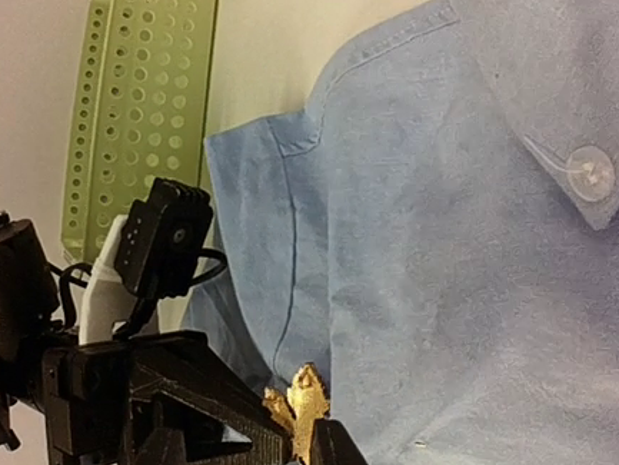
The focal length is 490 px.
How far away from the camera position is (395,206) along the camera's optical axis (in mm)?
165

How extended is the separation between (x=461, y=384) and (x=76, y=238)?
17.38 inches

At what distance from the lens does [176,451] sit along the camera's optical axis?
90 mm

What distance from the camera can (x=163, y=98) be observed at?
33.0 cm

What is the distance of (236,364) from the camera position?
250 mm

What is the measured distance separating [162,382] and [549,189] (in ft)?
0.54

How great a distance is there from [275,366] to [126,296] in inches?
3.15

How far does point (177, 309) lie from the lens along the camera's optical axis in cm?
35.8

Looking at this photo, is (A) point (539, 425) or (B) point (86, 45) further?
(B) point (86, 45)

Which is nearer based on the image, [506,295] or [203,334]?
[506,295]

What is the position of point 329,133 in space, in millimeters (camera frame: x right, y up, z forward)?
(8, 39, 195)

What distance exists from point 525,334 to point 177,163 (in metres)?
0.28

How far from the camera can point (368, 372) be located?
16.7cm

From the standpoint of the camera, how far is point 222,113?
327mm

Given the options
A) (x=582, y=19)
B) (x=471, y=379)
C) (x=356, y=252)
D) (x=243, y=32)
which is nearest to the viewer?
(x=582, y=19)

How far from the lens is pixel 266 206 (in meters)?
0.22

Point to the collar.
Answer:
(543, 26)

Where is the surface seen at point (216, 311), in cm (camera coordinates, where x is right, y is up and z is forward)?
(-5.2, -4.5, 27.3)
